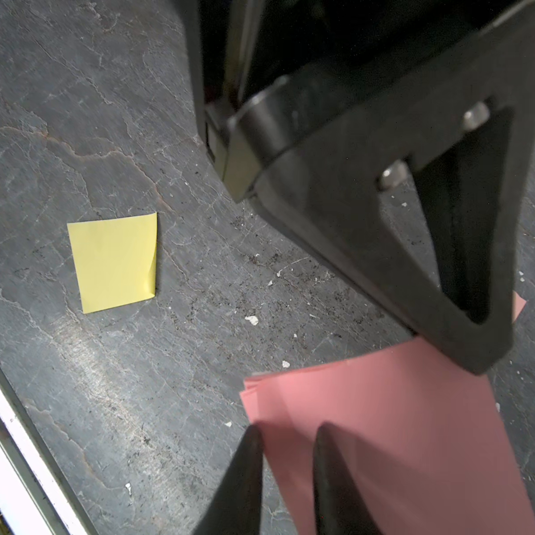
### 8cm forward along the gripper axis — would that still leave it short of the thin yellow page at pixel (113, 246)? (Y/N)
Y

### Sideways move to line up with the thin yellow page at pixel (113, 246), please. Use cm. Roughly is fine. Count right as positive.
-17

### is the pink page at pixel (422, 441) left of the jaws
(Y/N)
N

